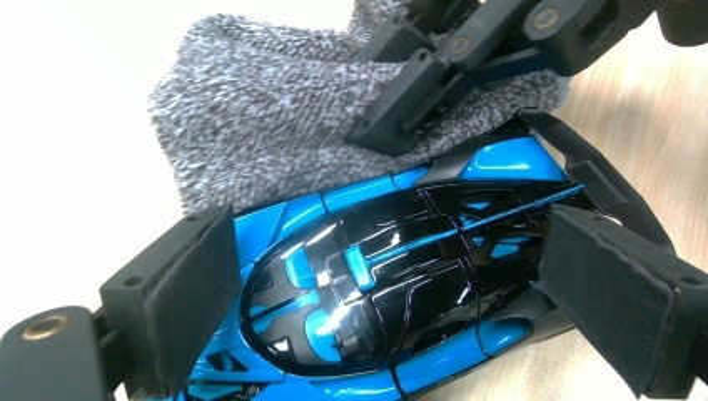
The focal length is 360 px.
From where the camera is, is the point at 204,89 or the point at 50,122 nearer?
the point at 204,89

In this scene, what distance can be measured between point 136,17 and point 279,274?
174 mm

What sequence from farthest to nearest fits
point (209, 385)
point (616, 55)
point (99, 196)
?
point (616, 55)
point (99, 196)
point (209, 385)

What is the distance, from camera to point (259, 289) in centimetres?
9.6

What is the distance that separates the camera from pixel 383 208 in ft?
0.339

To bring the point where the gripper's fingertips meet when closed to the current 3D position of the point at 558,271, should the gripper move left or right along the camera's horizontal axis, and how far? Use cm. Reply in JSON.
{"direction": "right", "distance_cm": 3.6}

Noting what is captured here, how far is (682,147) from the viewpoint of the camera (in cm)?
16.9

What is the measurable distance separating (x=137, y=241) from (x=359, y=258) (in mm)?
85

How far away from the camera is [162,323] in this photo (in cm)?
6.0

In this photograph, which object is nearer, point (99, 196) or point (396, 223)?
point (396, 223)

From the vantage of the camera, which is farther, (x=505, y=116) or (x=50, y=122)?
(x=50, y=122)

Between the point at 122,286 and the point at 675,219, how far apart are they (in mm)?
191

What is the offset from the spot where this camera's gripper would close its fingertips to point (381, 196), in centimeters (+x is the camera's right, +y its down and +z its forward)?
(-0.1, -0.9, -0.3)

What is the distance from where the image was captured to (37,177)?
0.136 metres

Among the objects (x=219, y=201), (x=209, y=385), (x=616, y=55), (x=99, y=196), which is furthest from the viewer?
(x=616, y=55)

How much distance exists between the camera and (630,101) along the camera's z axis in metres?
0.183

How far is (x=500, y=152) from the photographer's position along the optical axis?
0.119 meters

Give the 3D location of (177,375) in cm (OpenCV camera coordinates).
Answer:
(-3.1, 3.1, 6.4)

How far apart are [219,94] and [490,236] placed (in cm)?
8.8

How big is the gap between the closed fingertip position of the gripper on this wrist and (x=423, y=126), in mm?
35

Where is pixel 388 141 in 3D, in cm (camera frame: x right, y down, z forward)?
(1.1, -2.0, 12.1)

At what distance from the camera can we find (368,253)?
9.2 cm

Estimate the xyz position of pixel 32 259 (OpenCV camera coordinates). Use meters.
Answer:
(-0.108, 0.020, 0.121)

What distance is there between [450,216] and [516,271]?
0.076 feet

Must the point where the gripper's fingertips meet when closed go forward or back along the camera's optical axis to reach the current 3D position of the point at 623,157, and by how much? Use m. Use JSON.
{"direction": "forward", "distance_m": 0.049}

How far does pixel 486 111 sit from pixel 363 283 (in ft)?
0.248

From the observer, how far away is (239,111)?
109mm
